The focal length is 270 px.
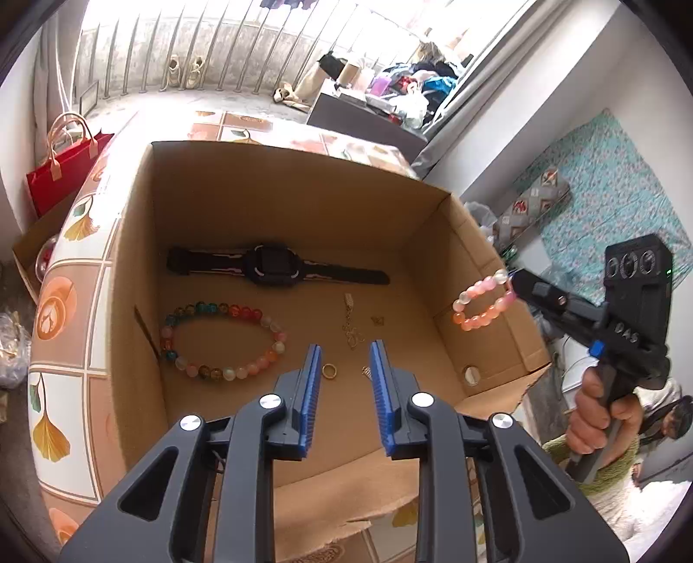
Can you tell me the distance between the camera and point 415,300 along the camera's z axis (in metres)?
0.314

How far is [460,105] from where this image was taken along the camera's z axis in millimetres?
1149

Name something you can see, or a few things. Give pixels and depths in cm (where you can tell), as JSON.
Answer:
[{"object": "pink bead bracelet", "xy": [483, 305]}, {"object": "gold ring", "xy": [329, 371]}, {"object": "cardboard box", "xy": [277, 191], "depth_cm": 19.6}]

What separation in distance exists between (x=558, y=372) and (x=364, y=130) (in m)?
1.944

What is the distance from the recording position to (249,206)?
199 mm

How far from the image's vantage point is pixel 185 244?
203 mm

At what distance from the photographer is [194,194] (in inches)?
6.54

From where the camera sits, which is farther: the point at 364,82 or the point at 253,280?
the point at 364,82

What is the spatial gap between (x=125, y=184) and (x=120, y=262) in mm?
234

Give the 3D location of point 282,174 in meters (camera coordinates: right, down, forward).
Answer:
(-0.046, -0.084, 0.184)

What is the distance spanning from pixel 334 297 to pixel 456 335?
144 mm

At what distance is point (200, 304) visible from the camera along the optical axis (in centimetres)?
19.1

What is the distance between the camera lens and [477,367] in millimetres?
253

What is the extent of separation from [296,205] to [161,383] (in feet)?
0.581

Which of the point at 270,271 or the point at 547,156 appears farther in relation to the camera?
the point at 547,156

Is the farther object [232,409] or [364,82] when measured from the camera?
[364,82]

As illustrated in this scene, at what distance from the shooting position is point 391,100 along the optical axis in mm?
1105

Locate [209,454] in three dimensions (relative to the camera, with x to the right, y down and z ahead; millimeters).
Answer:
(-41, 51, 61)
